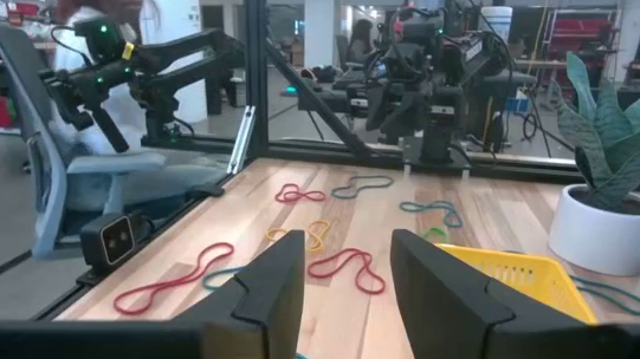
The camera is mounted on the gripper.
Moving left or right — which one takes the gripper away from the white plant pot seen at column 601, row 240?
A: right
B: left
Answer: B
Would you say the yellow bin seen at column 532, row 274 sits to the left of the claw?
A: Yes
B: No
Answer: B
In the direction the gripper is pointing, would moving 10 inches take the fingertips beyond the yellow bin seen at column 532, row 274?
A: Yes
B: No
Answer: A
